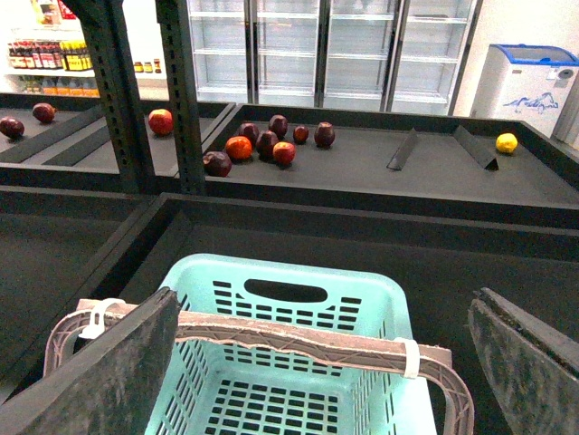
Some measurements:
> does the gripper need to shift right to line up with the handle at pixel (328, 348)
yes
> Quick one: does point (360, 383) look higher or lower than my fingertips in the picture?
In the picture, point (360, 383) appears lower than the fingertips.
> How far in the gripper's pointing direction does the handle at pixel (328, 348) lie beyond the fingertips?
It's 7.6 centimeters.
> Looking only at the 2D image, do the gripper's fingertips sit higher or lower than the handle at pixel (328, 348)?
The gripper's fingertips are higher in the 2D image.
